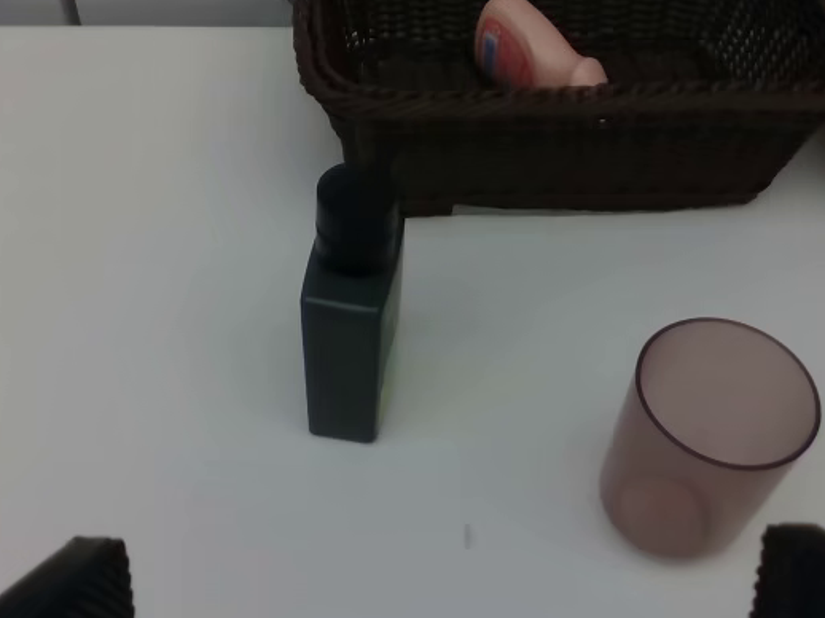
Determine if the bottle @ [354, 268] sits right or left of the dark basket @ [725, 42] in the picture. left
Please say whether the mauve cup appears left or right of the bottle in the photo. right
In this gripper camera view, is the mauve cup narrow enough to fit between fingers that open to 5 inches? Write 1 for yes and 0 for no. 1
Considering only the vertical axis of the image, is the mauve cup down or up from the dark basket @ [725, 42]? down
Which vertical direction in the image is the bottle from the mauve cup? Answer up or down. up
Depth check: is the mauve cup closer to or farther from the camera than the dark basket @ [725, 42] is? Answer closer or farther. closer
